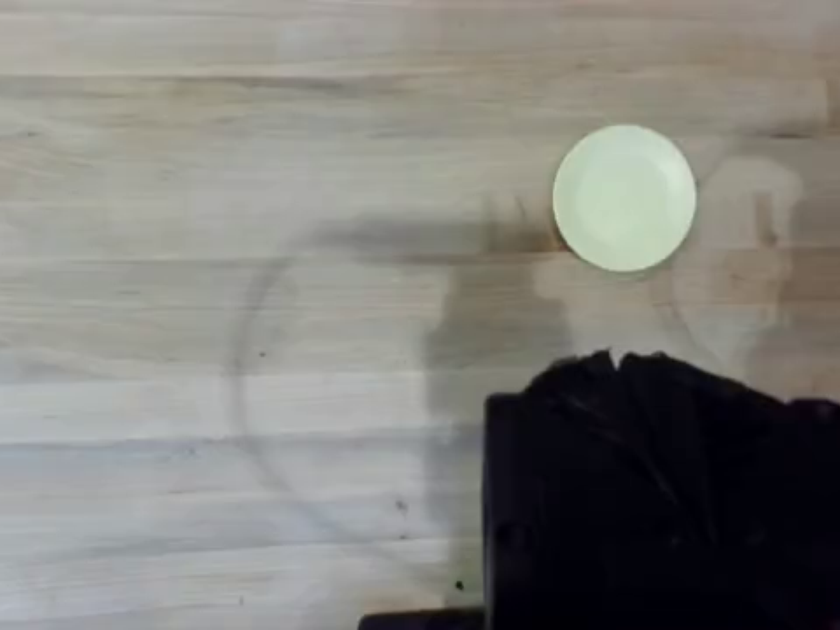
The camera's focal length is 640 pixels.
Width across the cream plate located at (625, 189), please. Approximately 11.4 centimeters.
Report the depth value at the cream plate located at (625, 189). Approximately 50.7 centimeters.
